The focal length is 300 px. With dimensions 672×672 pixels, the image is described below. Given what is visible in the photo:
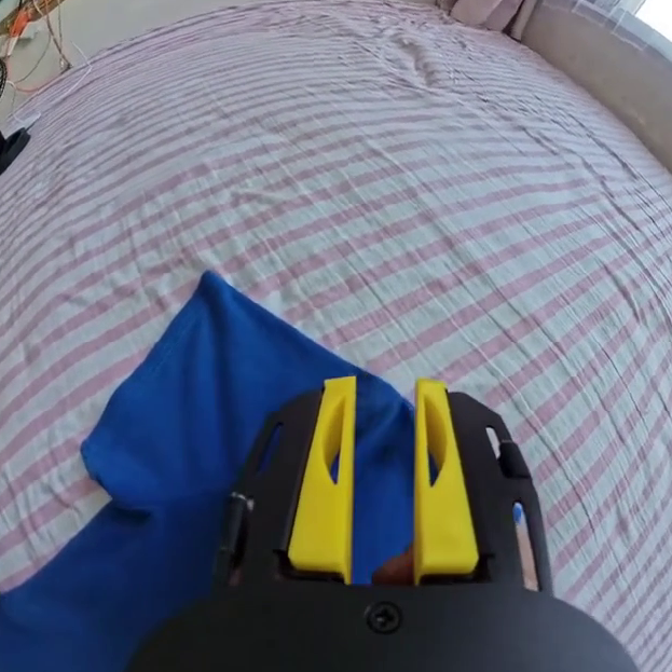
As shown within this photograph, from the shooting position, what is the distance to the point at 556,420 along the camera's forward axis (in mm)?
259

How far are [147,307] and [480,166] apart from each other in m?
0.53

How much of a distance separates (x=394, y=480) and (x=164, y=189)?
0.47 metres

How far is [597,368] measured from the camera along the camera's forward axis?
0.937 feet

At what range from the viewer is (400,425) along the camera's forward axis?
25.0cm

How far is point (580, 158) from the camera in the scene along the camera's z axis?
0.51 metres

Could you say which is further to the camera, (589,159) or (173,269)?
(589,159)

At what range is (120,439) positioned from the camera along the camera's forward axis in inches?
9.55

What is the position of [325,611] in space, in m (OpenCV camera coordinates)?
(-0.004, 0.048, 0.040)

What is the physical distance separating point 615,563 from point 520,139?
769mm

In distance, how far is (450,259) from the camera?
35.0 centimetres

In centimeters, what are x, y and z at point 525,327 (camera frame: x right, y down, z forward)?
(22.2, -1.7, 31.1)

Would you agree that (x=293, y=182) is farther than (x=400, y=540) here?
Yes

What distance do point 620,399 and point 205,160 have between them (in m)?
0.67

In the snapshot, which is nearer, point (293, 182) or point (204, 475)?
point (204, 475)

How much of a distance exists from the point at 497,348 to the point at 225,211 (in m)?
0.37

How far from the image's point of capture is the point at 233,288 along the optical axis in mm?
316

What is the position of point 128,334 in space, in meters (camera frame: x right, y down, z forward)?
(-0.231, -0.009, 0.300)

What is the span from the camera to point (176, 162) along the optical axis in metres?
0.41

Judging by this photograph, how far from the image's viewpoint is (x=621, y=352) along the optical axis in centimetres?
29.7

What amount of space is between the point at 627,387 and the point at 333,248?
424mm
